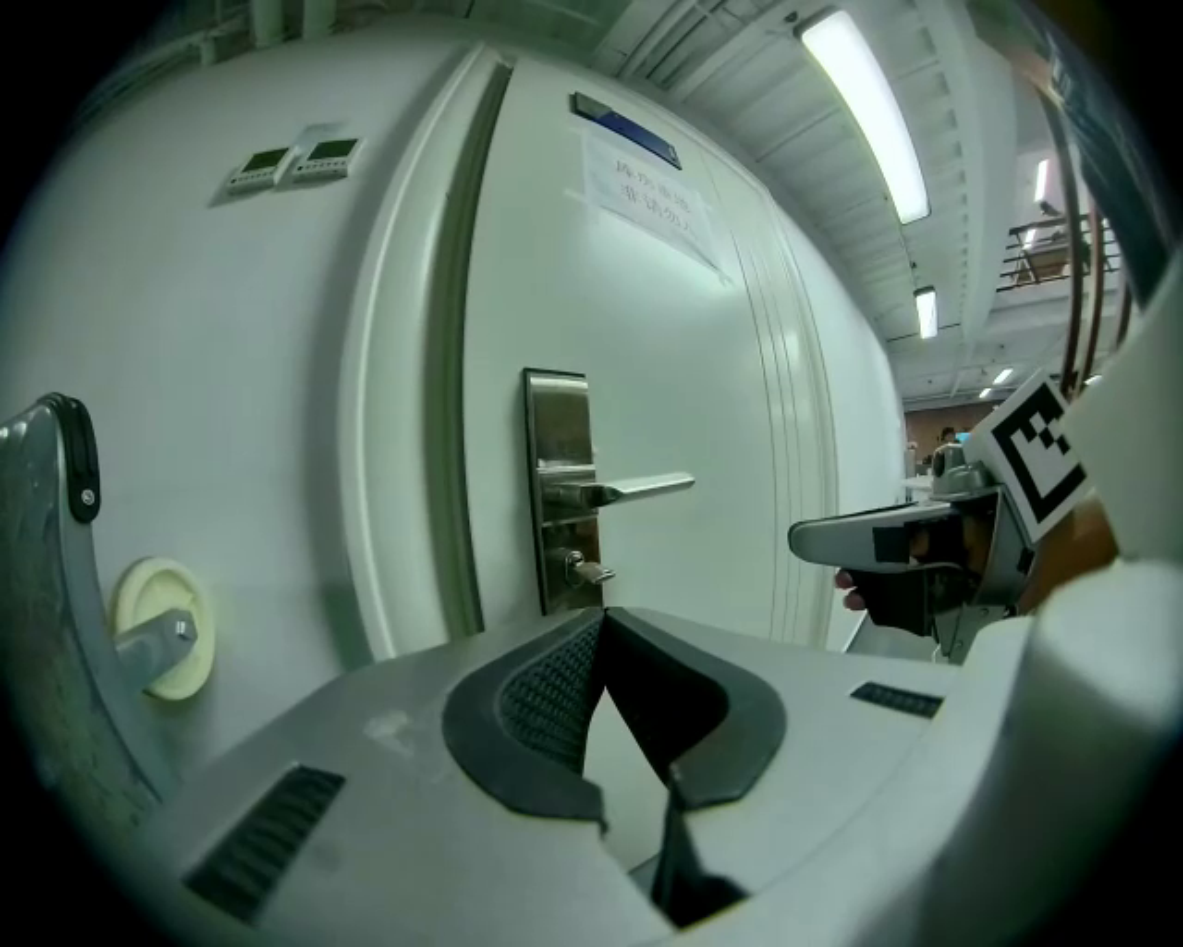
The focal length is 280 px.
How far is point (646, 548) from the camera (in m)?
0.33
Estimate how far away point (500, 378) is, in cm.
25.0
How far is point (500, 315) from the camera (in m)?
0.25
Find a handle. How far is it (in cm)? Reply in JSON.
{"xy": [588, 494], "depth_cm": 23.1}
